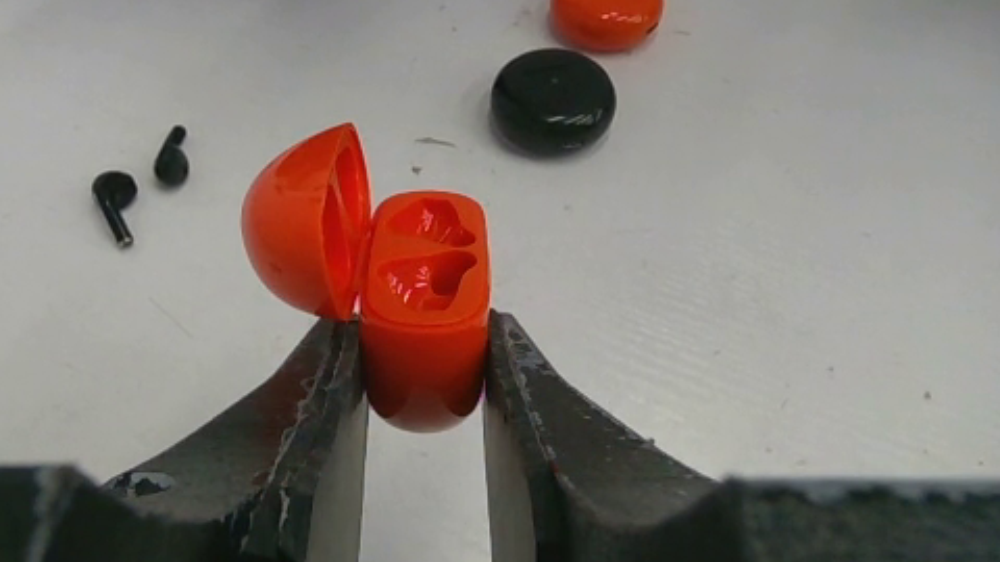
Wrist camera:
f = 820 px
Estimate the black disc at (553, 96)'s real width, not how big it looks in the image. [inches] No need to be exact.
Around 2 in.

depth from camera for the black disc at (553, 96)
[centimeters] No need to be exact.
Around 32 cm.

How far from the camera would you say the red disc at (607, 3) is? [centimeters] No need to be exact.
Around 35 cm.

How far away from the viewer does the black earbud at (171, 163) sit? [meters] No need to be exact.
Around 0.32 m.

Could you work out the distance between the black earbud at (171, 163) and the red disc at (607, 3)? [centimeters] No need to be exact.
Around 19 cm.

